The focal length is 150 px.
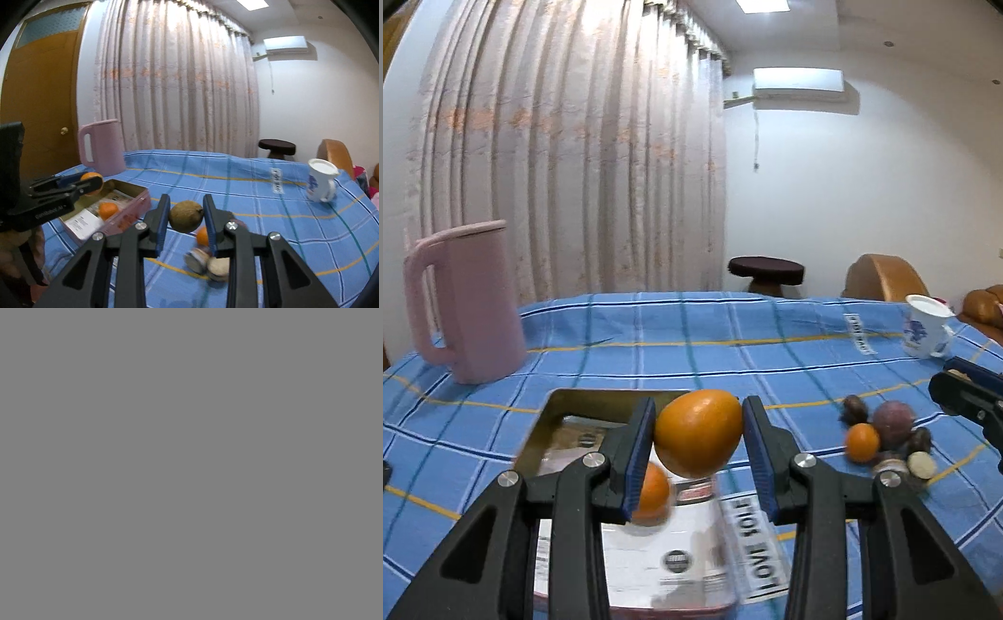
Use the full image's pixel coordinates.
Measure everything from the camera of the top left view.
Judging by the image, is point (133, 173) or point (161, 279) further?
point (133, 173)

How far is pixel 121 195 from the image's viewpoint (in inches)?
14.59

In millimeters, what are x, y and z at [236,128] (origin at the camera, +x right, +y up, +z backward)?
(761, 499, -2036)

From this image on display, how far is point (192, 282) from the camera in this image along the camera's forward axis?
147mm

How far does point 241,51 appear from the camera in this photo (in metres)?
1.712

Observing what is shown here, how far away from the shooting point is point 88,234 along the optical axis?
0.221 m

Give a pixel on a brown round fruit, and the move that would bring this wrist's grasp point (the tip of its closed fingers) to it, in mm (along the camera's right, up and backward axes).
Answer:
(186, 216), offset (0, -4, 26)

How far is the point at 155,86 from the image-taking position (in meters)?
1.184

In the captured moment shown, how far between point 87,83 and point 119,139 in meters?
0.797

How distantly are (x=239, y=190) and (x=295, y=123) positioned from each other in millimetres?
2363

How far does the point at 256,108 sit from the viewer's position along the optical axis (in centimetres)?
218.1

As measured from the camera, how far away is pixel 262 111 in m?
2.241

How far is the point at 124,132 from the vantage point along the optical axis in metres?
1.120

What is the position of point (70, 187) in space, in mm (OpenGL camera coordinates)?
(-130, -29, -125)

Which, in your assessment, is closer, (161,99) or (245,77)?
(161,99)

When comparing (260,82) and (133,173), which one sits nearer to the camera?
(133,173)

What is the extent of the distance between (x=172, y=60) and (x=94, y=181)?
4.774 feet

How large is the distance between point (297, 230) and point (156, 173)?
0.465 meters

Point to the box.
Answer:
[132,201]
